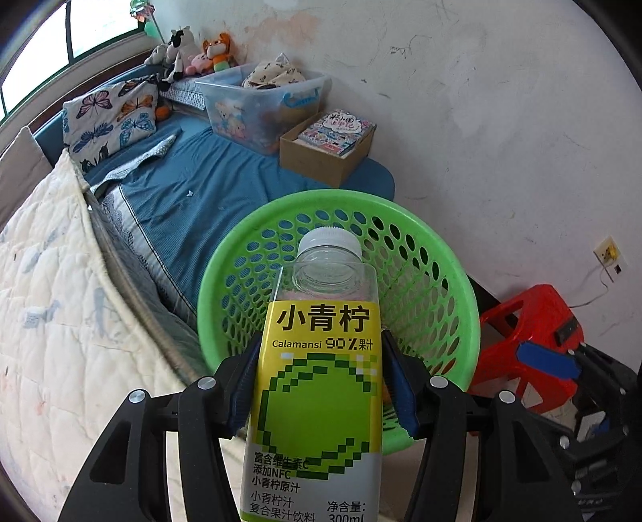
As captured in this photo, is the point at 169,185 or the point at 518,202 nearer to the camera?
the point at 518,202

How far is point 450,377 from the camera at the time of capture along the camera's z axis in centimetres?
19.5

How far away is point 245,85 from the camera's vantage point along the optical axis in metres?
0.626

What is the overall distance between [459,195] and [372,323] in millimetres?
768

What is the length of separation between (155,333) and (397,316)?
1.018 feet

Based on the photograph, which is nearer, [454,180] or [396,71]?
[396,71]

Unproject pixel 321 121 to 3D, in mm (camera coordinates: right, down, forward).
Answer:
(5, -510, 721)

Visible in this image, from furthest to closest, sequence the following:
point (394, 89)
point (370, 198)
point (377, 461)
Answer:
1. point (394, 89)
2. point (370, 198)
3. point (377, 461)

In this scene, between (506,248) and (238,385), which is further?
(506,248)

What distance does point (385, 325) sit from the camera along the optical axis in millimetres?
379

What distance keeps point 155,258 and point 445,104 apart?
887 millimetres

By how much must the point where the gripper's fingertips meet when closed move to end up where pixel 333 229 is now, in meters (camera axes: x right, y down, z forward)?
(0.008, -0.060, 0.008)

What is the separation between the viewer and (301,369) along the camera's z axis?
0.088 m

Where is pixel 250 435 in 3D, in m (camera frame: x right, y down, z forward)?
(-0.025, 0.059, 0.074)

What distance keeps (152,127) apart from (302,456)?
1372 mm

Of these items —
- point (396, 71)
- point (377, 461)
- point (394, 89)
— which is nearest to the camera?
point (377, 461)

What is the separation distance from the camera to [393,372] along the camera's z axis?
3.52 inches

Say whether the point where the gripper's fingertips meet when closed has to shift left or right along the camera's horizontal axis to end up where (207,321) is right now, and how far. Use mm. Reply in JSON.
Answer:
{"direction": "left", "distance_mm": 90}

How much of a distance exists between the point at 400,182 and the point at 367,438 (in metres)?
0.865

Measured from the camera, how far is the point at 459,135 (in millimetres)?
548

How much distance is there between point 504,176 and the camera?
528 mm

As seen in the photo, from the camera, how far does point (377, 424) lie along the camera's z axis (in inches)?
2.97

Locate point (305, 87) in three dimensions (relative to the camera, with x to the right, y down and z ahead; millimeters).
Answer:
(-45, -566, 596)

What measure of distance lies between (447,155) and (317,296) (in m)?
0.741

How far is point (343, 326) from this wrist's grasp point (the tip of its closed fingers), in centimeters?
3.6

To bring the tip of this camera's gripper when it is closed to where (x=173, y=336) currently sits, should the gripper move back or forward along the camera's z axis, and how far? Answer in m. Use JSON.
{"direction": "forward", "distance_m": 0.036}

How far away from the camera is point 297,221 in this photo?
282mm
